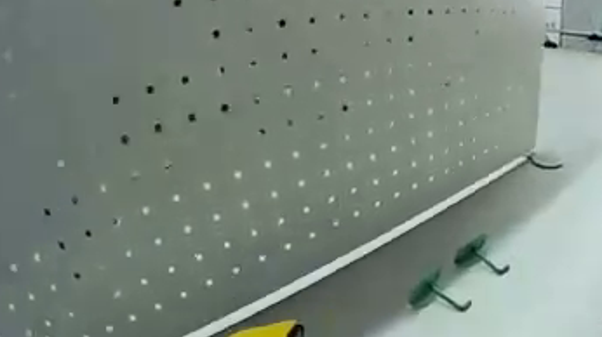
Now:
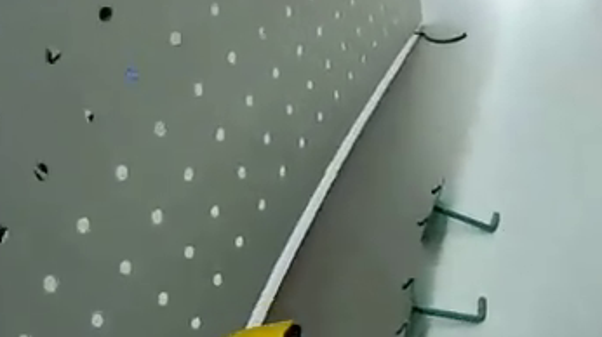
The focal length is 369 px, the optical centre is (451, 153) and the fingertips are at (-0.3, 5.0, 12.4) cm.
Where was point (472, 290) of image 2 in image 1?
[467, 296]
